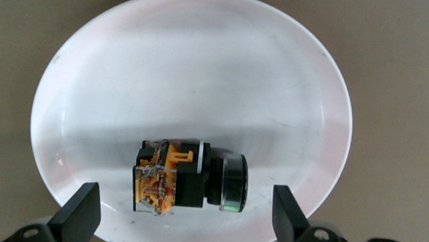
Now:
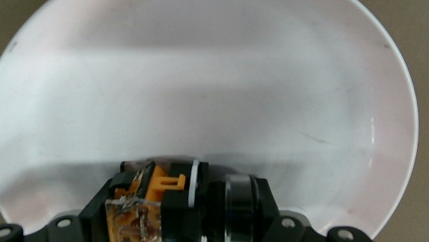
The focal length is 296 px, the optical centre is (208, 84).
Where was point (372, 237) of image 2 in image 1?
[325, 197]
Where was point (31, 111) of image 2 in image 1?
[65, 104]
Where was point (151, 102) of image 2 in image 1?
[154, 97]
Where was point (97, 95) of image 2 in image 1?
[114, 92]
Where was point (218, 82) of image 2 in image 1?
[204, 81]
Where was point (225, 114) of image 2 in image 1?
[210, 105]
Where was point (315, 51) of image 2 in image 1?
[276, 57]
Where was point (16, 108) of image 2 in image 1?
[54, 102]
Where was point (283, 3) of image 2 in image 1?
[250, 23]
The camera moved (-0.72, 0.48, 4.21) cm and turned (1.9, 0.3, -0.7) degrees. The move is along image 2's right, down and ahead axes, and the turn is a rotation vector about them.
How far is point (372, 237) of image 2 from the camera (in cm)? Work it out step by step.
Same point in image 1: (325, 197)
Lens distortion: small
With the camera's turn undone = (325, 197) rotated by (-1.9, -0.3, 0.7) degrees = (323, 210)
Parallax in x = 323 - 372 = -49 px
Pixels from centre = 323 - 208 = 115 px
Depth = (focal length × move right - pixels from centre × move ahead) / parallax = (296 × (-0.72) - 115 × 4.21) / (-49) = (-213.12 - 484.15) / (-49) = -697.27 / (-49) = 14.2 cm
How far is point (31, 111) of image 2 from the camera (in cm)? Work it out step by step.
Same point in image 1: (65, 104)
Lens distortion: small
With the camera's turn undone = (65, 104) rotated by (-1.9, -0.3, 0.7) degrees = (62, 112)
Parallax in x = 62 - 31 = 31 px
Pixels from centre = 62 - 208 = -146 px
Depth = (focal length × move right - pixels from centre × move ahead) / parallax = (296 × (-0.72) - (-146) × 4.21) / 31 = (-213.12 - (-614.66)) / 31 = 401.54 / 31 = 13.0 cm
